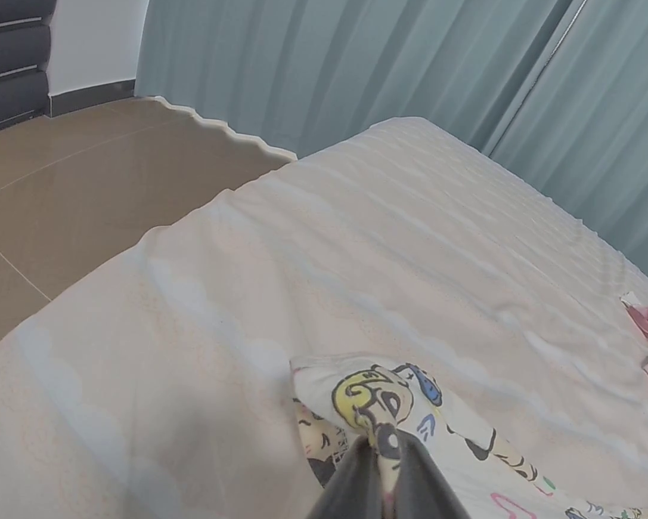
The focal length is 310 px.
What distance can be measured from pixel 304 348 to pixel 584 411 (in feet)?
0.738

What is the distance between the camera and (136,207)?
0.861 meters

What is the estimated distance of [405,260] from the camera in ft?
0.819

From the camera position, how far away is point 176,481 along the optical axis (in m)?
0.096

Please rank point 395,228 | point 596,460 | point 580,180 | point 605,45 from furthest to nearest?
1. point 580,180
2. point 605,45
3. point 395,228
4. point 596,460

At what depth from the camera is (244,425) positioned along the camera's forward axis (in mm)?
121

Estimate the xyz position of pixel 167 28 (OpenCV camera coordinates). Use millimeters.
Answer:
(-754, -1036, 1183)

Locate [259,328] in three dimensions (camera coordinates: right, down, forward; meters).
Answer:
(-0.035, 0.036, 0.162)

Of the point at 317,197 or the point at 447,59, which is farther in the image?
the point at 447,59

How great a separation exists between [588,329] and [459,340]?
22.0 centimetres

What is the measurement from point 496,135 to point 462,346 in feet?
3.477

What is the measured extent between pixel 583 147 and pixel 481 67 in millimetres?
481

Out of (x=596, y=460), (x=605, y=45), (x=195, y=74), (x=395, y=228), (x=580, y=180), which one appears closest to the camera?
(x=596, y=460)

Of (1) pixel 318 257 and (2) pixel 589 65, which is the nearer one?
(1) pixel 318 257

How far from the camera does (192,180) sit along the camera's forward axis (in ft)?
3.419

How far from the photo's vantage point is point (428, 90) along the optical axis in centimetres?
100.2

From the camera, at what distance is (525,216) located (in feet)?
1.667

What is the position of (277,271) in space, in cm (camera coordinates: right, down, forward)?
(-3.0, 0.8, 19.8)

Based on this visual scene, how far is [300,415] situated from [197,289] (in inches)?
3.56

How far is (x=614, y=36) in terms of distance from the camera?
0.608m

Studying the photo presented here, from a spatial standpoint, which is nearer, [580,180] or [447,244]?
[447,244]

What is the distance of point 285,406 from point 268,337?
39 millimetres

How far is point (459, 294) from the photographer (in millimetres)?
238
